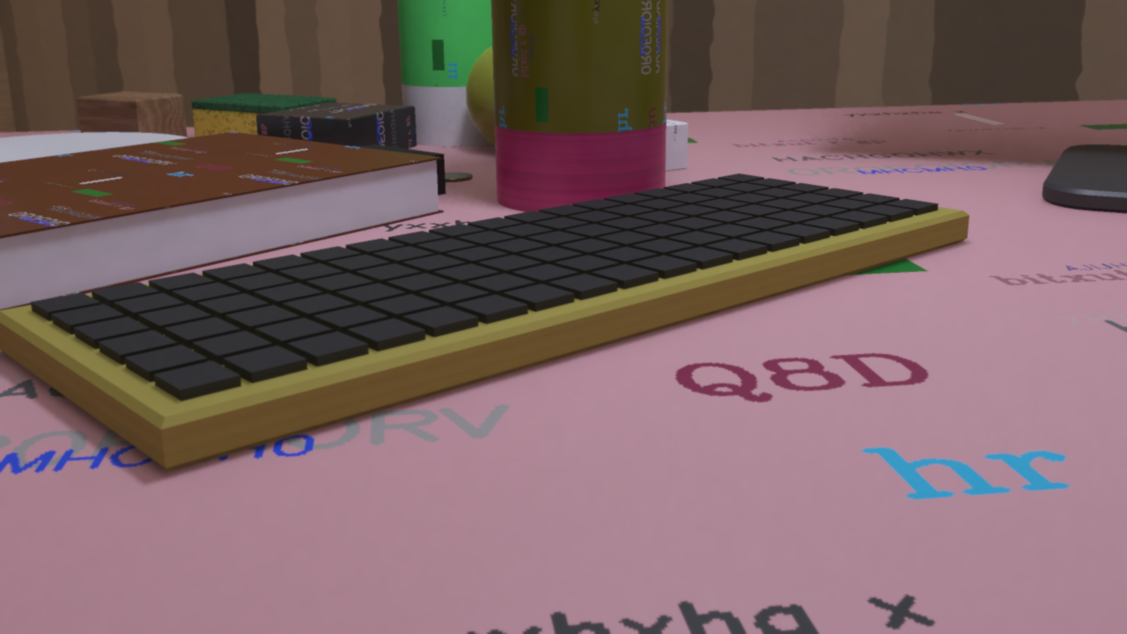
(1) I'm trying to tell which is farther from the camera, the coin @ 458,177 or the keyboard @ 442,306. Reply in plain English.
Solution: The coin is further away.
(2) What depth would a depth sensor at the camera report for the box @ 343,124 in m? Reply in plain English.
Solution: Maybe 0.731 m.
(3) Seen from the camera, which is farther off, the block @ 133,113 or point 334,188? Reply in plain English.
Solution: That would be the block @ 133,113.
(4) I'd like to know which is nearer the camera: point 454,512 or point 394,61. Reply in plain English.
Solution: Closer: point 454,512
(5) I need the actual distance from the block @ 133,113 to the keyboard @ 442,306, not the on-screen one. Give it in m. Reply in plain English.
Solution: Straight line: 0.530 m.
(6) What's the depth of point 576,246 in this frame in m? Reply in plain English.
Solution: Somewhere near 0.433 m.
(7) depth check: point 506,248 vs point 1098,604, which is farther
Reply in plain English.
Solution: Point 506,248 is more distant.
